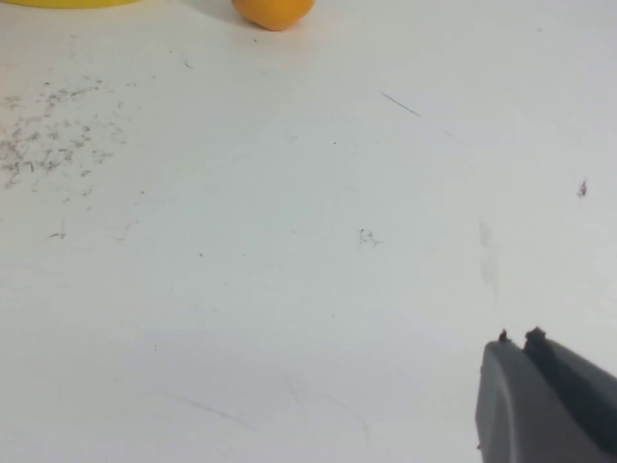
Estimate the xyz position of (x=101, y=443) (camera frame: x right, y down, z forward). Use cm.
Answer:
(-7.9, 8.1, 21.9)

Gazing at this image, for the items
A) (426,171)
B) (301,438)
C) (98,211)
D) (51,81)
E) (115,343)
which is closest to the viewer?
(301,438)

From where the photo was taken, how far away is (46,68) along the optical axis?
1.386 ft

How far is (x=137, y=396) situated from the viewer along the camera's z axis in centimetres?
23.5

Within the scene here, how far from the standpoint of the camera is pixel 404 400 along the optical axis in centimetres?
24.6

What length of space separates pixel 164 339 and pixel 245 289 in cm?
4.7

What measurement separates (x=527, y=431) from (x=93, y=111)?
1.200 ft

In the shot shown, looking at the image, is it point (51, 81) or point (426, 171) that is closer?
point (426, 171)

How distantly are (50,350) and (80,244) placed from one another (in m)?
0.066

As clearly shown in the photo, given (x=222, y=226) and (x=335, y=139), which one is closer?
(x=222, y=226)

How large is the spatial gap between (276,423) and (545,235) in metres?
0.195

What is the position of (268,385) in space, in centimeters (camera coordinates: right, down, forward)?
(-1.7, 6.5, 24.5)

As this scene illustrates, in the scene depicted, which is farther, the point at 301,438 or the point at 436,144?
the point at 436,144

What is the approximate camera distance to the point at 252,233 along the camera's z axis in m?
0.315

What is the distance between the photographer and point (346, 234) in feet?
1.053

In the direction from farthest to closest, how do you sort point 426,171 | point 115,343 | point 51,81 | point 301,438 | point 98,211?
point 51,81 > point 426,171 > point 98,211 > point 115,343 > point 301,438

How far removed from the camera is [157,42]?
0.471 meters

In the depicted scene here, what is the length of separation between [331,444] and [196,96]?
27.3cm

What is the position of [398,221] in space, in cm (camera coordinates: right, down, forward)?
(5.1, -0.6, 33.3)

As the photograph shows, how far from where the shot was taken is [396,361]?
0.261 metres

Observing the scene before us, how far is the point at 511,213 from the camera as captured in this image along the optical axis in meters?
0.348

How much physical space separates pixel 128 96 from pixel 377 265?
0.220m

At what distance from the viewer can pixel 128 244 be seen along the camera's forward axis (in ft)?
0.980
